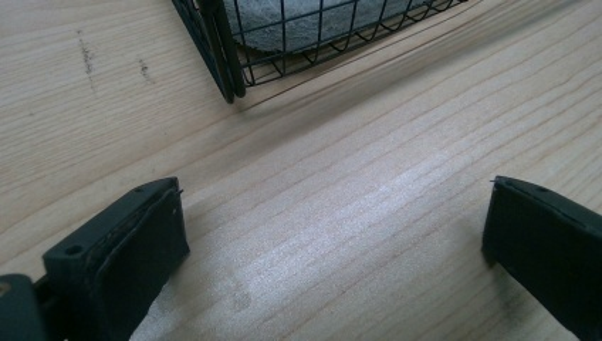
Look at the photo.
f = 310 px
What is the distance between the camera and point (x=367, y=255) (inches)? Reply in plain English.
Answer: Point (x=367, y=255) is at a depth of 3.8 in.
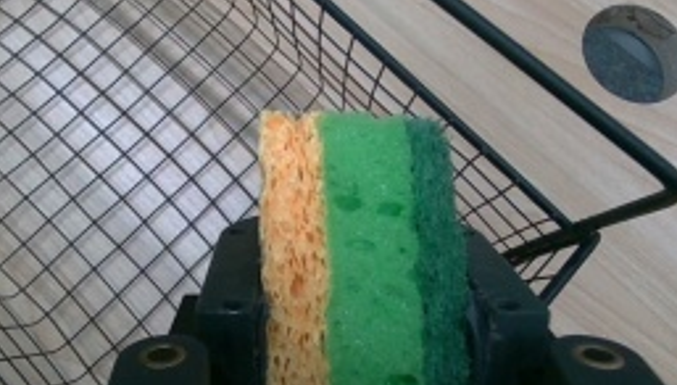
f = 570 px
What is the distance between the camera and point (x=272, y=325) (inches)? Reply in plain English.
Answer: Point (x=272, y=325) is at a depth of 3.0 in.
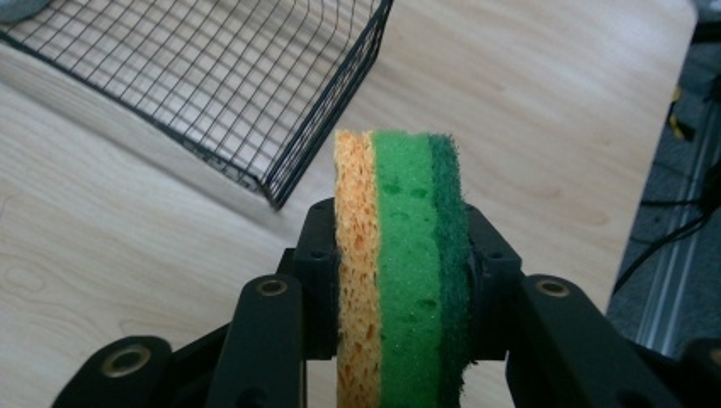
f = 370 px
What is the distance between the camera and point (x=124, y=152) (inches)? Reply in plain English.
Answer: Point (x=124, y=152) is at a depth of 10.0 in.
